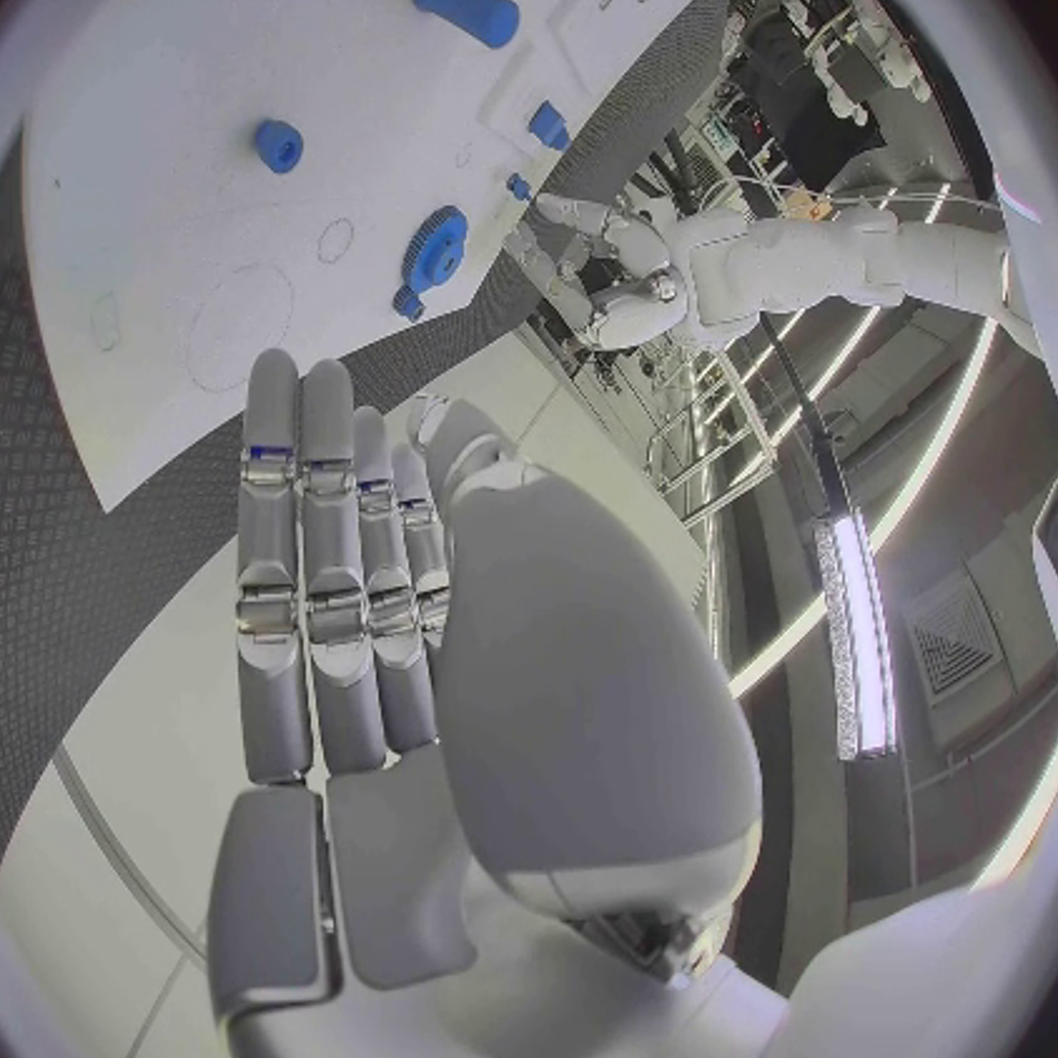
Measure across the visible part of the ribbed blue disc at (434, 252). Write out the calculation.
Actual size ≈ 5.5 cm
Endpoints: (414, 287), (458, 214)
Size in pixels = √((458 − 414)² + (287 − 214)²) = 85 px
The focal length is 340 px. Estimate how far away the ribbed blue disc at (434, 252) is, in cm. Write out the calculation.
Depth = focal length × actual size ÷ size in pixels = 340 × 5.5 ÷ 85 = 22.0 cm
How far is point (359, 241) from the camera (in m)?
0.160
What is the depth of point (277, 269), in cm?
12.5
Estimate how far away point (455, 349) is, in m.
0.484
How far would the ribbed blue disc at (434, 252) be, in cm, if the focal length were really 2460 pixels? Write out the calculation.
Depth = focal length × actual size ÷ size in pixels = 2460 × 5.5 ÷ 85 = 159.2 cm
